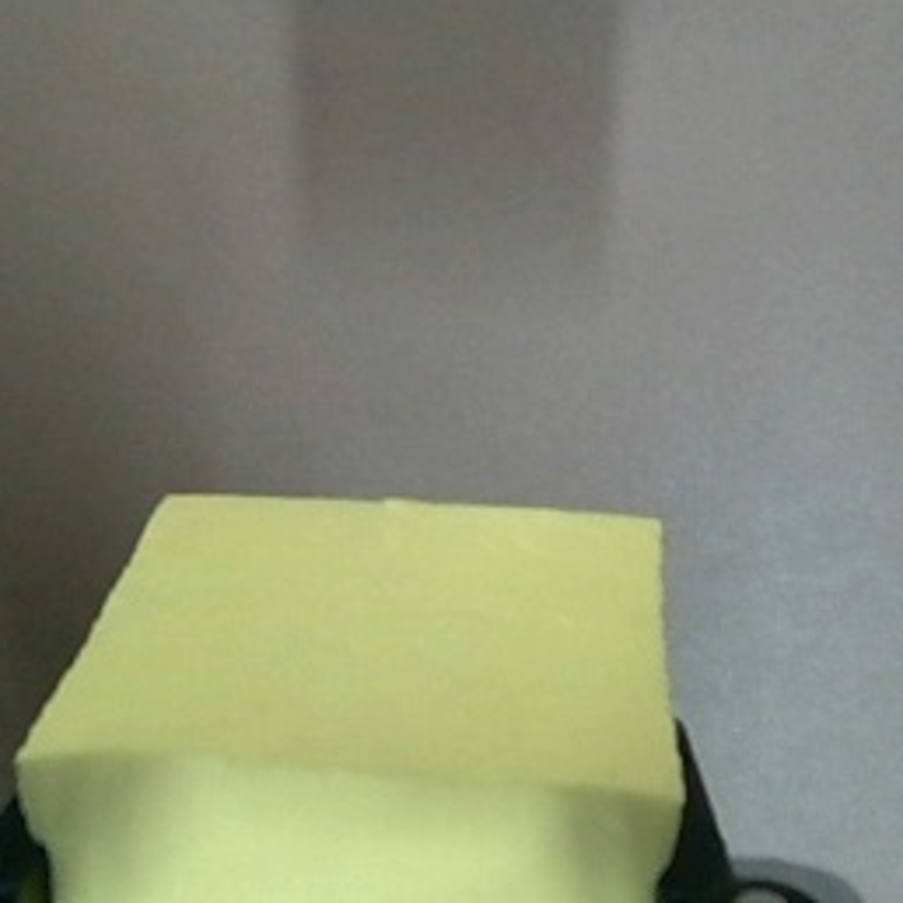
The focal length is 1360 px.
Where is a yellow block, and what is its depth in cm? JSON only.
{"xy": [348, 778], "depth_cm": 12.2}
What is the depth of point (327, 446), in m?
0.320
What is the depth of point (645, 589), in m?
0.156
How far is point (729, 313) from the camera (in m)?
0.295
